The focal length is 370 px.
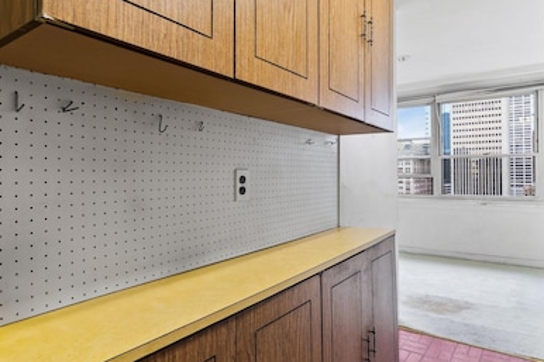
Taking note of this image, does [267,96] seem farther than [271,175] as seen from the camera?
No

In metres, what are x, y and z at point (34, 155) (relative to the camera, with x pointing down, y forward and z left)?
(-0.06, 0.94, 0.57)

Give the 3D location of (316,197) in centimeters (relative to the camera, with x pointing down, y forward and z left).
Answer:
(9, 210, -26)

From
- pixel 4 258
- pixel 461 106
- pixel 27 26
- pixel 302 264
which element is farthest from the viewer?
pixel 461 106

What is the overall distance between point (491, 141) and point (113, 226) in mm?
5754

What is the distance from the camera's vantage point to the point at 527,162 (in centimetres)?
515

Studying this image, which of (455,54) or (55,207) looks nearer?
(55,207)

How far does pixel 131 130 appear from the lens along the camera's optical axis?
3.79ft

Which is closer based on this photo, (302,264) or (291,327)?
(291,327)

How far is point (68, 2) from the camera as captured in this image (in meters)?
0.67

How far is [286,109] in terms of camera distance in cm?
143

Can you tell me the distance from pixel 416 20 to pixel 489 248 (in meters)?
3.49

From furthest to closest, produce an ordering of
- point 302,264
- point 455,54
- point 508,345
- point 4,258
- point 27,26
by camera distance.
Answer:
point 455,54
point 508,345
point 302,264
point 4,258
point 27,26

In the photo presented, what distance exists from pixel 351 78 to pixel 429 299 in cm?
297

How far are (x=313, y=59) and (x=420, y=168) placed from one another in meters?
5.30

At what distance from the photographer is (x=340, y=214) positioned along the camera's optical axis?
7.68 feet

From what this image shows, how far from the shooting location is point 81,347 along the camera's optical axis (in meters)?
0.73

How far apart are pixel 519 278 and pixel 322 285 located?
4.28m

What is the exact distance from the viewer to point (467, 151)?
18.4ft

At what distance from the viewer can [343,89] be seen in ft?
4.98

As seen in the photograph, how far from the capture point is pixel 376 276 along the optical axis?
5.69 ft

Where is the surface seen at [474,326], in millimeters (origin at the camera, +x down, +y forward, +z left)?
(1205, 3029, -1685)

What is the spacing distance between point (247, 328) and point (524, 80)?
223 inches
